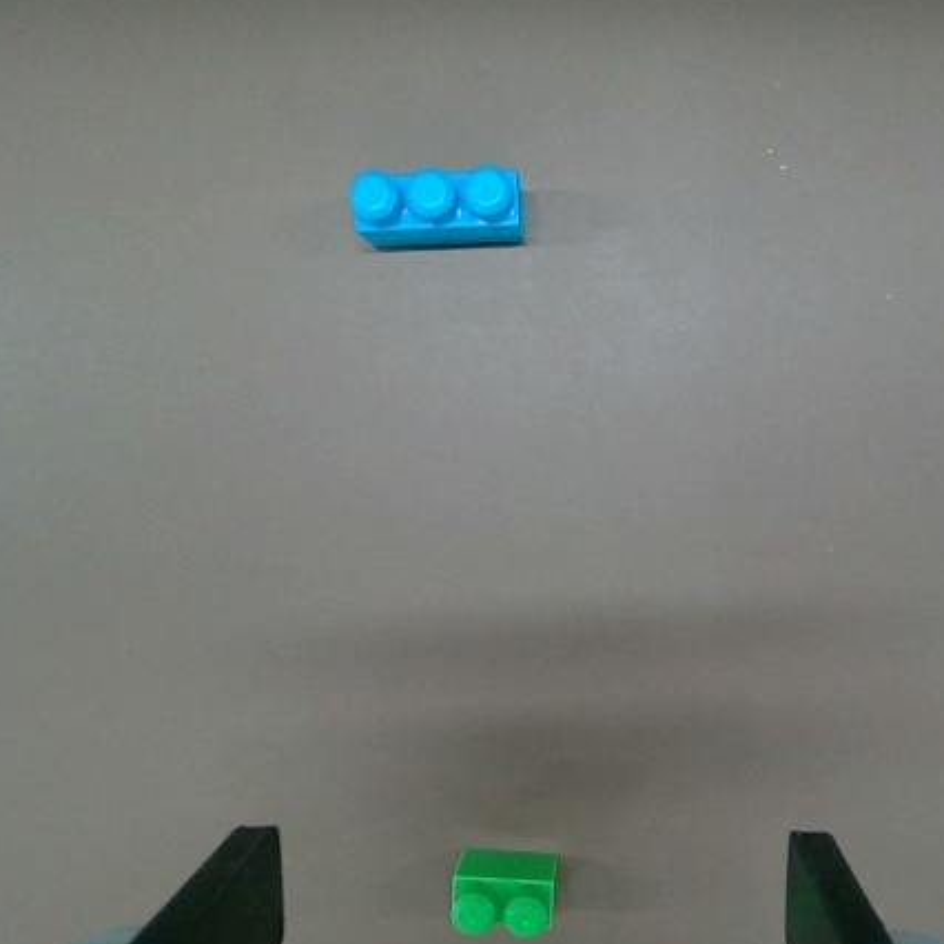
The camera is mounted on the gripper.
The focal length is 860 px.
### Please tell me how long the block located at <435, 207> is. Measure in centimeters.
9.5

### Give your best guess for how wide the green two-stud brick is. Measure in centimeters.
6.2

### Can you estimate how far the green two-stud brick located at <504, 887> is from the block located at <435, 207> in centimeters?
40.4

